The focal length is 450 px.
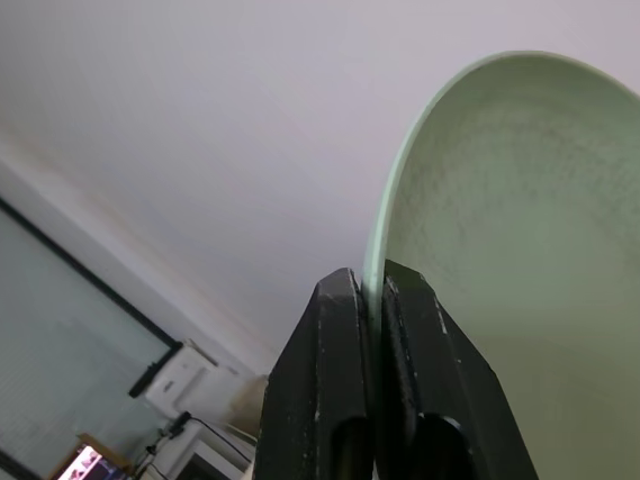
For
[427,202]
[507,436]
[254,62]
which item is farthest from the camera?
[254,62]

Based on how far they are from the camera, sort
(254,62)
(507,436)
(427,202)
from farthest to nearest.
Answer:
(254,62) > (427,202) > (507,436)

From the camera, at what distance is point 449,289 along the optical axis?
0.121m

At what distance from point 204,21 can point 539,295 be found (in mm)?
838

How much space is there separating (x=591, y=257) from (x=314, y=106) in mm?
706

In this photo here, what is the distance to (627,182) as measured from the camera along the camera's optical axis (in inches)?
6.73

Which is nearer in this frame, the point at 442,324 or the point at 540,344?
the point at 442,324

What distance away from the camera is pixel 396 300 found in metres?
0.075

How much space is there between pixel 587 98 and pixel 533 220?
0.051 meters

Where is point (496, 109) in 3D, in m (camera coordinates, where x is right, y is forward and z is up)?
(0.056, 0.140, 0.041)

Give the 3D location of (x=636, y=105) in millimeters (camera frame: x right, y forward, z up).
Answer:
(117, 163, 50)

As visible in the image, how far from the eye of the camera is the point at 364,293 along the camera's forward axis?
8.2 cm

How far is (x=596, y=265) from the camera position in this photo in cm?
16.0

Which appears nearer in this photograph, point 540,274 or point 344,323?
point 344,323

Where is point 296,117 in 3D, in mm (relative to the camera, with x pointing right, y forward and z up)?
(-44, 842, 231)

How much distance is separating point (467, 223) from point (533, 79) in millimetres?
57

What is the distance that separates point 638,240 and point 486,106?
9.1 centimetres

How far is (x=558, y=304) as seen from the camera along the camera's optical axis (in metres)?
0.144

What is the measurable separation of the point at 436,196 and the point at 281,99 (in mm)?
759

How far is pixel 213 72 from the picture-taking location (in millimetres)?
869

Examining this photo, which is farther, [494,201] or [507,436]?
[494,201]

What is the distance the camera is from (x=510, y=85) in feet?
0.462

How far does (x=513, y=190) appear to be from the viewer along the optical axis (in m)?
0.145
